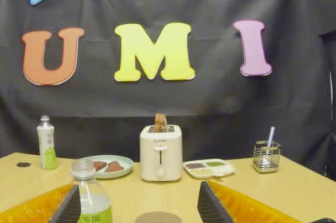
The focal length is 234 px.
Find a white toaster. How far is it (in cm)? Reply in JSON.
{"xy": [161, 154], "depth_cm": 64.4}
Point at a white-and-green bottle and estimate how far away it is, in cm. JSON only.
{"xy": [46, 143], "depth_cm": 74.1}
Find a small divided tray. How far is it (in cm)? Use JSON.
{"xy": [208, 169], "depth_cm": 70.8}
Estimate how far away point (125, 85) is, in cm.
98.2
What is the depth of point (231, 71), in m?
0.95
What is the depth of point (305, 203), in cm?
38.0
